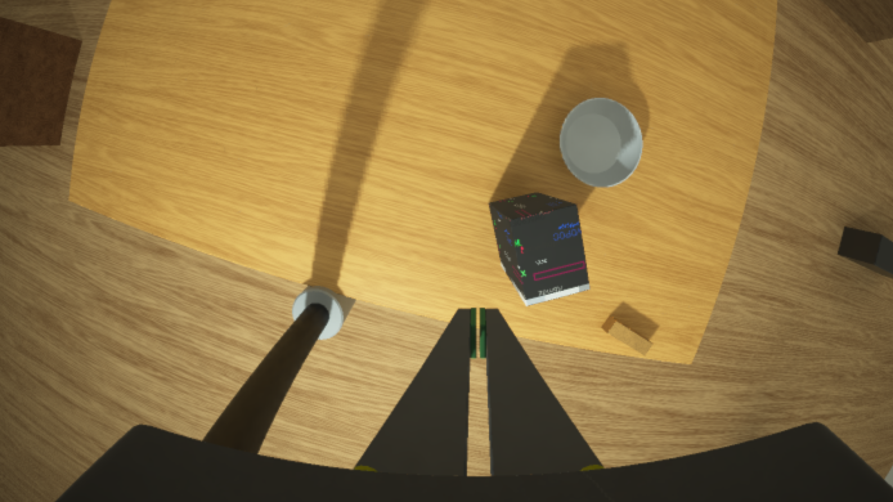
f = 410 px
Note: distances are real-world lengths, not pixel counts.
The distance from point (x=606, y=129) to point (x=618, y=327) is 34.0 cm.
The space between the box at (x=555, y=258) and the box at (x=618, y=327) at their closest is 16.6 cm.
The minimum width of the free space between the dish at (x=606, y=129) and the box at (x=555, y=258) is 5.5 cm.
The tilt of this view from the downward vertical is 12 deg.
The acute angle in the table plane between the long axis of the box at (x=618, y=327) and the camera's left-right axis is 33 deg.
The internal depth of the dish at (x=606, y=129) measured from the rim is 3.9 cm.
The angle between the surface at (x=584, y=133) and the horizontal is 0 deg.
